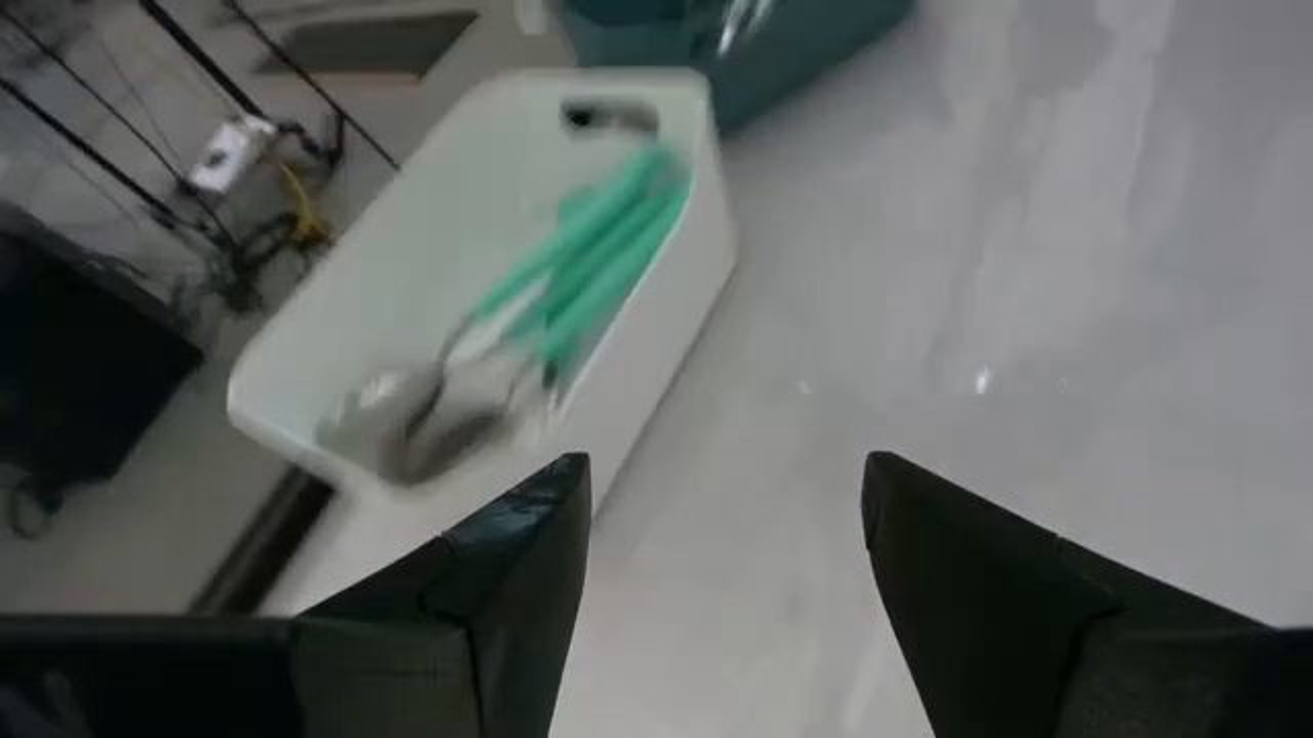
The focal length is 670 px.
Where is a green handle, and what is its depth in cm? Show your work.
Position in the image: (618, 193)
Edges: (484, 317), (665, 147)
Apparent span = sqrt((665 - 484)**2 + (317 - 147)**2) = 248 px
Physical span ~ 10.7 cm
Depth = focal length * physical span / apparent span = 670 * 10.7 / 248 = 28.9 cm
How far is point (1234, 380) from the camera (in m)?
0.208
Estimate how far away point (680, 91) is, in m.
0.262
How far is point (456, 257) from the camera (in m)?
0.331
